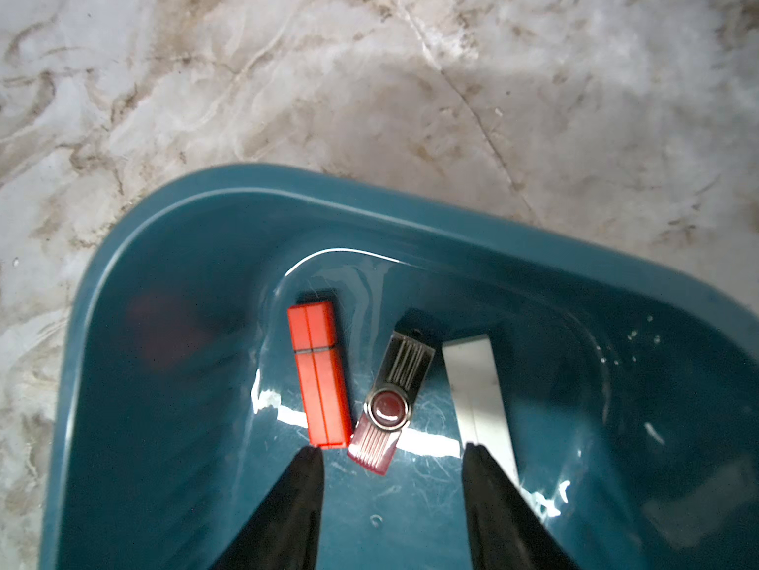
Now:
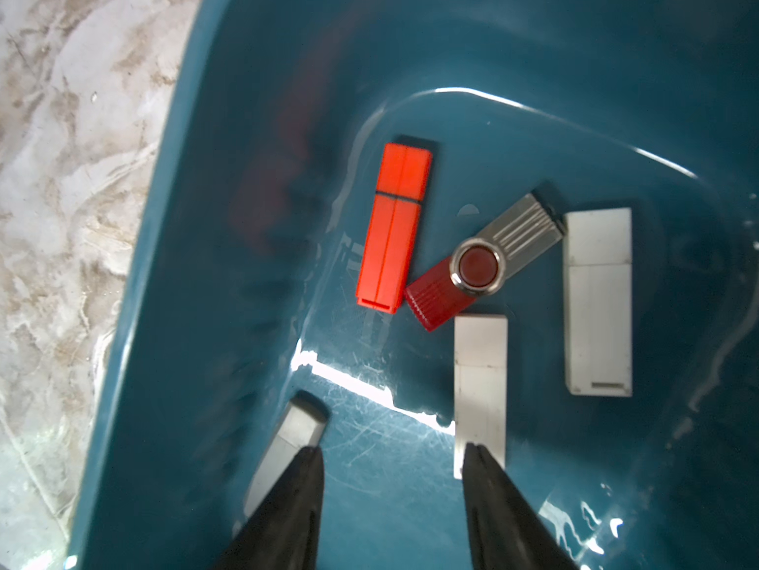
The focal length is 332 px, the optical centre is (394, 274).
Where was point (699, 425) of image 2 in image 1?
[577, 506]
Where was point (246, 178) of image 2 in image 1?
[149, 387]
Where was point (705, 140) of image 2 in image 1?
[538, 282]
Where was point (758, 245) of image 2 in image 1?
[603, 359]
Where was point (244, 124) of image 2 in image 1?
[136, 357]
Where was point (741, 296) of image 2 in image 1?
[592, 397]
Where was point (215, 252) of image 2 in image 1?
[128, 457]
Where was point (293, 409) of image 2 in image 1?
hidden
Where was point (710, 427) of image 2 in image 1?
[584, 508]
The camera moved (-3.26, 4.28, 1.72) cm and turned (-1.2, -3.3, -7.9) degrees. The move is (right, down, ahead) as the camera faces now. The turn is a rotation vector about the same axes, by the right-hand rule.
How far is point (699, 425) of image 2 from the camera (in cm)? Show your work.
Same point in image 1: (577, 506)
Lens distortion: small, but non-square pixels can throw off triangulation
Depth by eye ≈ 10.4 cm
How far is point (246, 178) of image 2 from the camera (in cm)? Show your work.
Same point in image 1: (149, 387)
Lens distortion: small, but non-square pixels can throw off triangulation
Depth by eye ≈ 8.7 cm
